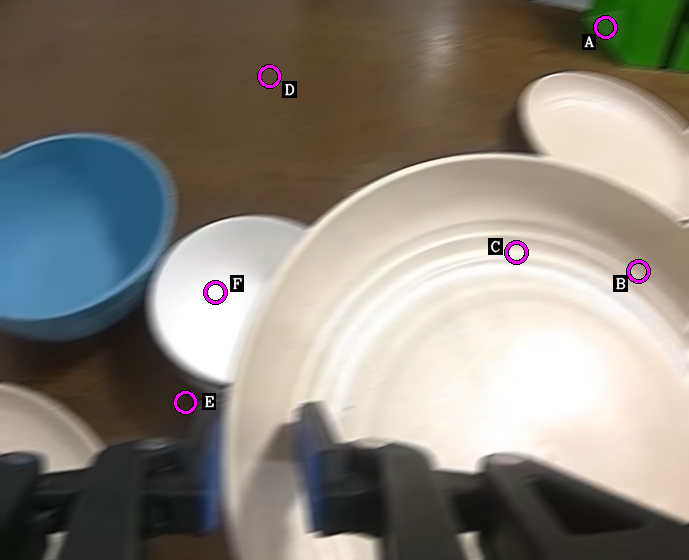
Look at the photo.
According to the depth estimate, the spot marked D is 54.9 centimetres from the camera.
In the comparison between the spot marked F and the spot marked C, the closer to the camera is the spot marked C.
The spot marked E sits 35.5 centimetres from the camera.
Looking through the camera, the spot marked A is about 66.5 centimetres away.
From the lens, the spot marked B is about 20.9 centimetres away.
